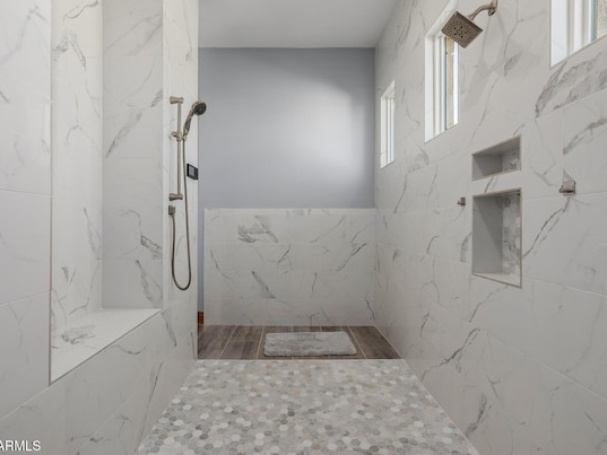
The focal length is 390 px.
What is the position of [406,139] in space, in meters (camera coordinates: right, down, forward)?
(0.73, -0.62, 2.73)

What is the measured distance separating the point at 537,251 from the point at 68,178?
6.29 feet

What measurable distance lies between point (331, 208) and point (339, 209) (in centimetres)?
8

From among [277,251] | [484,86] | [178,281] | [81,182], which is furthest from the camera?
[277,251]

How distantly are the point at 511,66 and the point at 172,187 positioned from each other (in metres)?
1.73

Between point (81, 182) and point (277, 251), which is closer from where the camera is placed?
point (81, 182)

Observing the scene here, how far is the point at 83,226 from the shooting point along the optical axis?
74.7 inches

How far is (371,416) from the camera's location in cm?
198

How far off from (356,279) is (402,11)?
230cm

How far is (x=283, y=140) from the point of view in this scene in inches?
151

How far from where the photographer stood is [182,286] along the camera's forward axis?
7.78 ft

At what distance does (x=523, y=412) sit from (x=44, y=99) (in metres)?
1.74

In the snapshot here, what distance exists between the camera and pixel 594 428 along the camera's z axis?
0.97m

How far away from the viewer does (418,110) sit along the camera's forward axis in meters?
2.44

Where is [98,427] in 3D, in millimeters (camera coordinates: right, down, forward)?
(-693, 681, 1363)

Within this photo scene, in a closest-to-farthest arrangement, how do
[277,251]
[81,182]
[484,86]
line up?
[484,86]
[81,182]
[277,251]

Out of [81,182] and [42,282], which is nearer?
[42,282]

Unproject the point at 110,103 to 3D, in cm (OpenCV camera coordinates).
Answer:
(-98, -63, 204)

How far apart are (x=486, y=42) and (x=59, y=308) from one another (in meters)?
2.11

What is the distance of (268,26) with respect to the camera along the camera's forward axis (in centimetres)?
342

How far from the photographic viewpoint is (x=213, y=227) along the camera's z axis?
378 centimetres

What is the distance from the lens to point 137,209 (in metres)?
2.03

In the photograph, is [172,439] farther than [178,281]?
No
